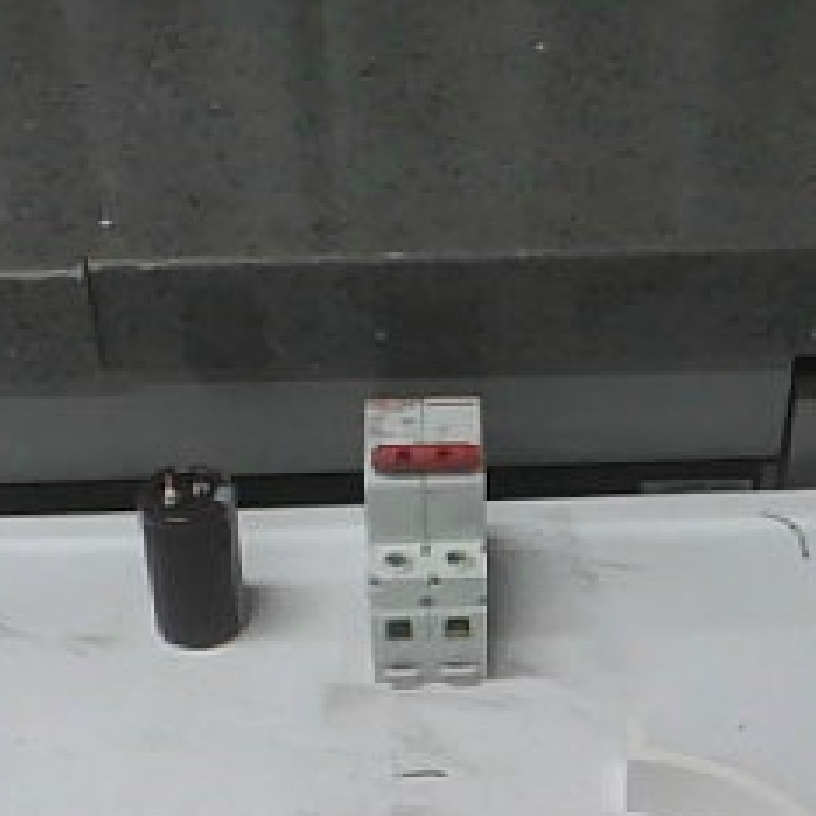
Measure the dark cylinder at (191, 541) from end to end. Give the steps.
Actual span ≈ 5.6 cm
Edge pixels: (181, 471), (207, 644)
Span in the image = sqrt((207 - 181)^2 + (644 - 471)^2) = 175 px
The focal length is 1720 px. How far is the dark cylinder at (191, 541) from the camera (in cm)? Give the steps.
Distance from the camera = focal length * actual span / span in the image = 1720 * 5.6 / 175 = 55.0 cm
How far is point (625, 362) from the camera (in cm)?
54.9
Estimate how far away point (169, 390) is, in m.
0.575
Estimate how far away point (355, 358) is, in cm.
54.9
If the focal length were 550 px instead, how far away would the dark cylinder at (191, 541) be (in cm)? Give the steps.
Distance from the camera = focal length * actual span / span in the image = 550 * 5.6 / 175 = 17.6 cm
